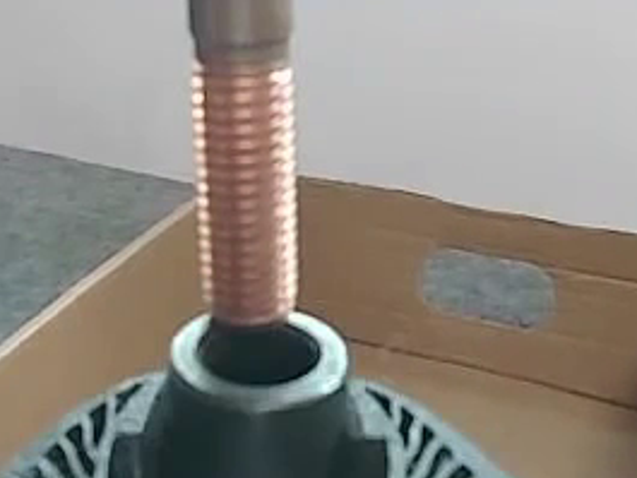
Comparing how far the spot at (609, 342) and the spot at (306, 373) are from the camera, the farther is the spot at (609, 342).
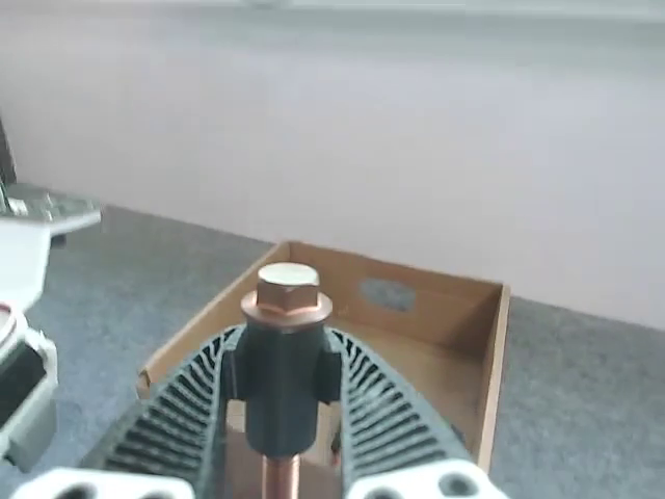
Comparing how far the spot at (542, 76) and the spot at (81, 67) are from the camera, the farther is the spot at (81, 67).
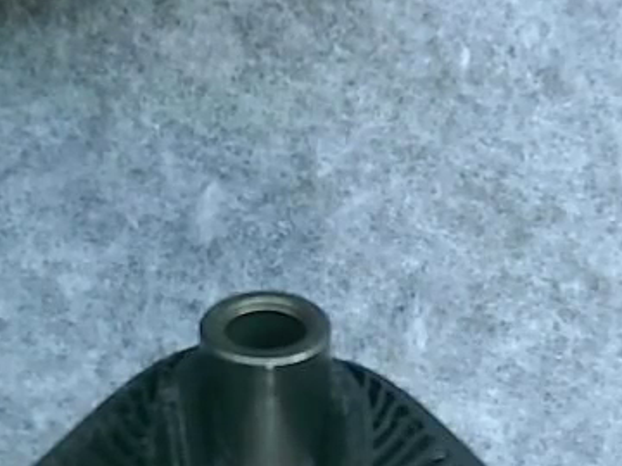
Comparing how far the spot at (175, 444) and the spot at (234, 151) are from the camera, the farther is the spot at (234, 151).
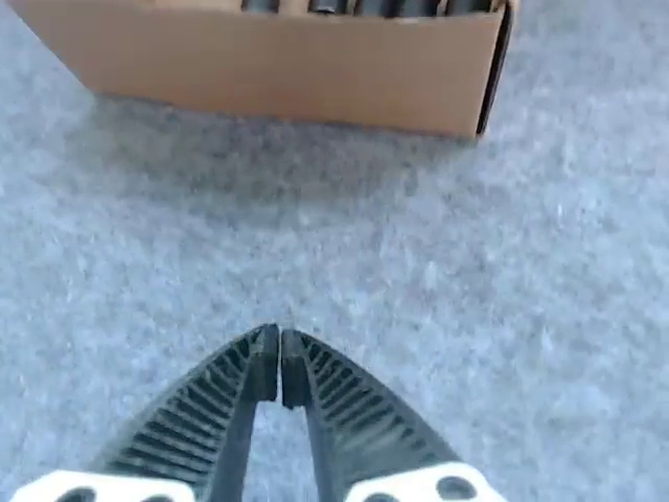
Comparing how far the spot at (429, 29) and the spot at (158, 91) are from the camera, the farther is the spot at (158, 91).
